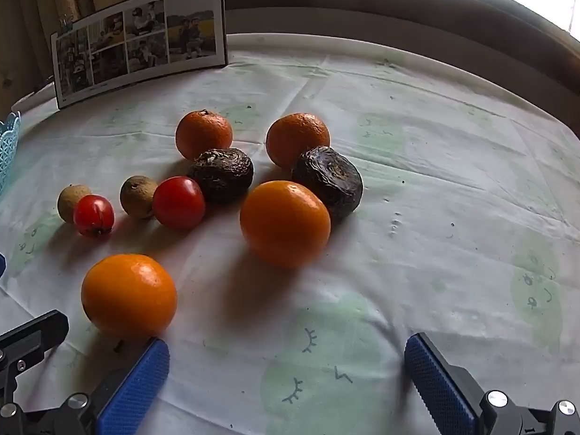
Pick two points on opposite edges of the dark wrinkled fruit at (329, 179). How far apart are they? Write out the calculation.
Physical span ≈ 3.9 cm
Opposite edges: (303, 152), (356, 207)
Span in the image = √((356 − 303)² + (207 − 152)²) = 76 px
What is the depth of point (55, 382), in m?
0.099
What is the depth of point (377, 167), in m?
0.181
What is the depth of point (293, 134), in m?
0.155
